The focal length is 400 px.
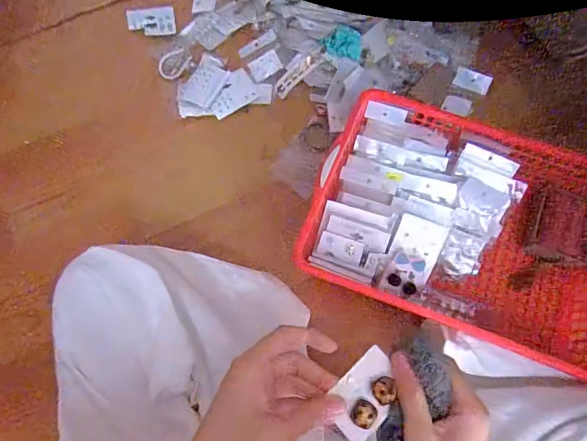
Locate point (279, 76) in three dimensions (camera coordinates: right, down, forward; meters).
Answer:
(-0.023, -0.249, 0.702)

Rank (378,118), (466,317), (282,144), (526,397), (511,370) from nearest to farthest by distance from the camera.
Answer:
(526,397)
(511,370)
(466,317)
(378,118)
(282,144)

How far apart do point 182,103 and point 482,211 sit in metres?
0.504

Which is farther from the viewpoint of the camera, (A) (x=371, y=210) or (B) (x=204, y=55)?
(B) (x=204, y=55)

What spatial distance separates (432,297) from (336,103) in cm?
34.2

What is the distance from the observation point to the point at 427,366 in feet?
0.980

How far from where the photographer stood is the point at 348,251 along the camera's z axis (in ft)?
1.789

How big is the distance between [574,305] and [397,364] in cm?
36.3

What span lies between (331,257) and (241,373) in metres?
0.269

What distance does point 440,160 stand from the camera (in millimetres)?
596

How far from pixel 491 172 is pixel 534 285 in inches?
6.76

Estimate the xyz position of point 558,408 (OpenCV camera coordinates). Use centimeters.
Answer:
(27.8, 19.6, 41.6)

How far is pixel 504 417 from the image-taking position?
0.426 metres

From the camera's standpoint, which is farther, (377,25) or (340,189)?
(377,25)

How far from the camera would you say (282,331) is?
1.043ft

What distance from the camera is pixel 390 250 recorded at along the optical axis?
1.787ft

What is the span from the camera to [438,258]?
0.552m

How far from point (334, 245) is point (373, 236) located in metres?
0.056

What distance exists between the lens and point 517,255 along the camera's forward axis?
580 mm

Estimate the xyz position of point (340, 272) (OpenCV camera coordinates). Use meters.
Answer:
(0.064, 0.069, 0.541)

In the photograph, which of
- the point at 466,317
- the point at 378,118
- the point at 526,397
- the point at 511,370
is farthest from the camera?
the point at 378,118

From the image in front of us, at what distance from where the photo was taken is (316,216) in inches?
21.23

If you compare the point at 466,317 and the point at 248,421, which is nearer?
the point at 248,421
